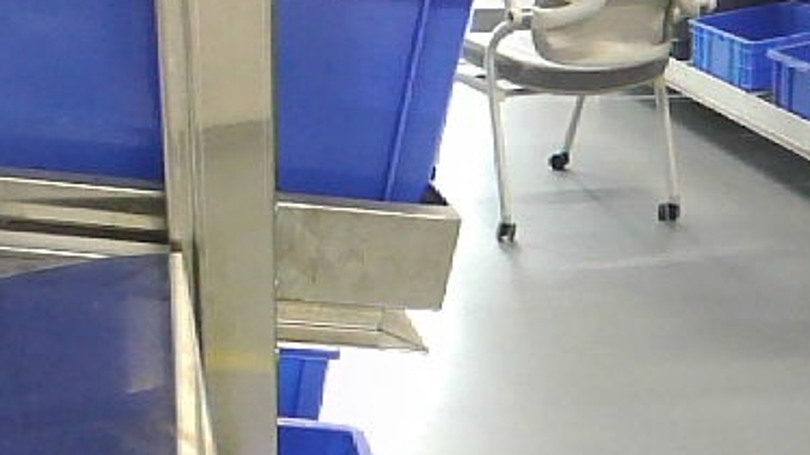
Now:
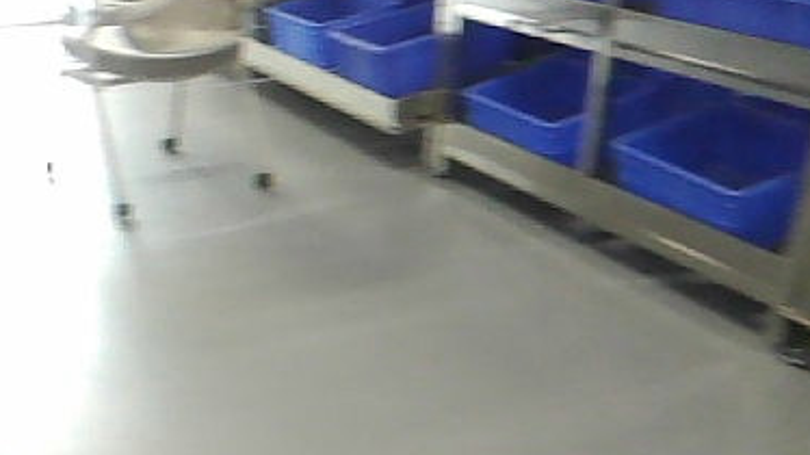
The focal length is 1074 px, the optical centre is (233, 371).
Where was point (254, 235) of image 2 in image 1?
[655, 274]
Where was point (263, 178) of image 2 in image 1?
[669, 210]
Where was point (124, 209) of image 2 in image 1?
[507, 229]
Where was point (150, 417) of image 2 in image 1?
out of view
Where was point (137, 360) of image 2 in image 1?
[517, 403]
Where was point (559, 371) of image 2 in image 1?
out of view
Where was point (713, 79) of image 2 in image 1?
out of view
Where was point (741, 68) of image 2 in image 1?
out of view
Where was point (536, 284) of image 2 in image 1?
out of view
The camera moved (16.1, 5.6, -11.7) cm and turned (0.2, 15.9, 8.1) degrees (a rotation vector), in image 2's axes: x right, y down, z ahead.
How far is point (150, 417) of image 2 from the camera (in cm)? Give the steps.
In image 1: out of view, so can't triangulate
Depth by eye ≈ 202.4 cm
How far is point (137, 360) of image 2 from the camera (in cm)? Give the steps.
In image 1: (517, 403)
Lens distortion: small
Corrected for the turn = (517, 403) rotated by (-0.2, -15.9, -8.1) degrees = (215, 387)
Shift in x = 215 - 137 = 78 px
Pixels from centre = 215 - 233 = -18 px
Depth = (focal length · move right - pixels from centre · move ahead) / shift = (1074 · 16.1 - (-18) · (-11.7)) / 78 = (17291.4 - 210.6) / 78 = 17080.8 / 78 = 219.0 cm
